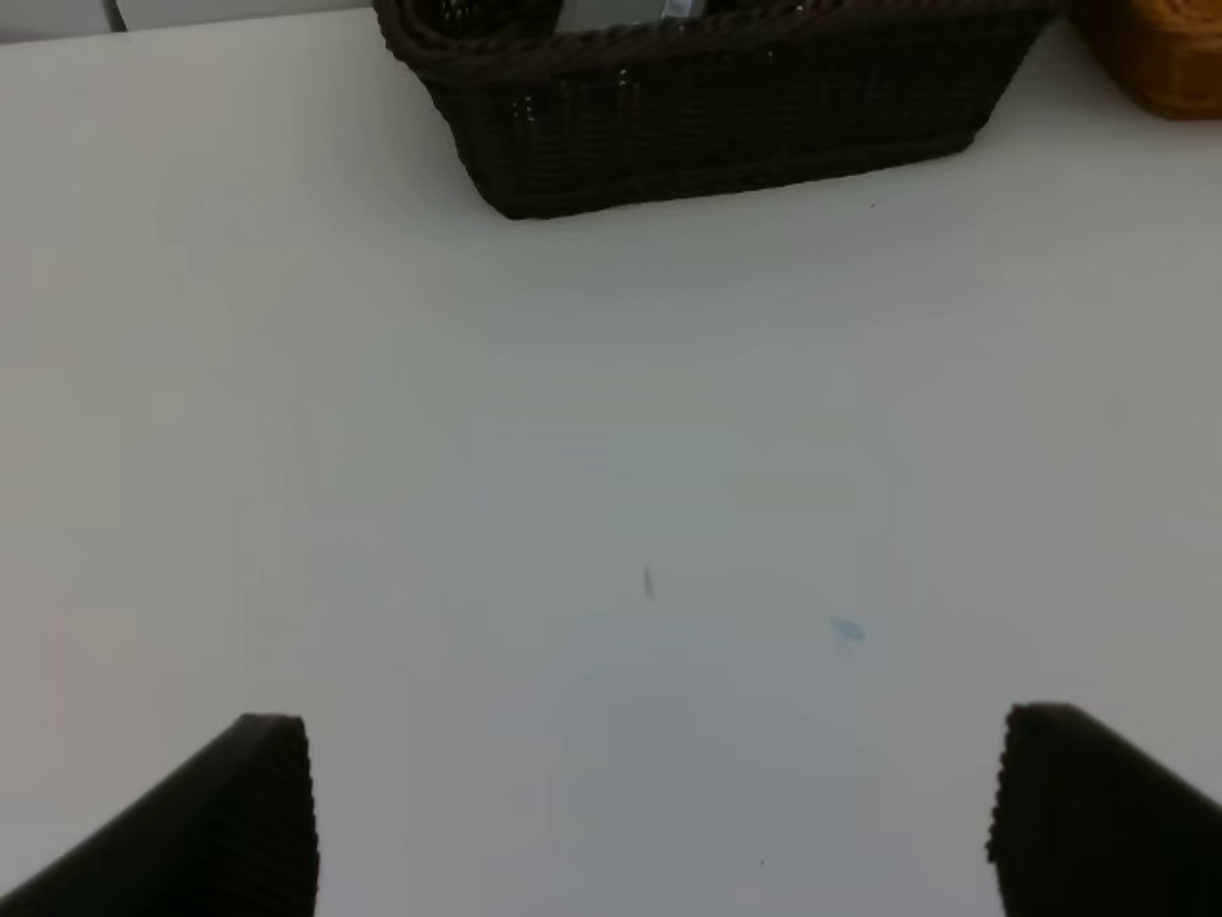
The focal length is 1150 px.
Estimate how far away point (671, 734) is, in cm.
40.2
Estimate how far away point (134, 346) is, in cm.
51.5
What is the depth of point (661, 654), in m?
0.421
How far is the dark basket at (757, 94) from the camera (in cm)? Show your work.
True size ≈ 25.7 cm
Edge pixels: (438, 108), (991, 108)
Size in pixels = 991 − 438 = 553 px
Distance = focal length × true size / size in pixels = 1150 × 25.7 / 553 = 53.4 cm
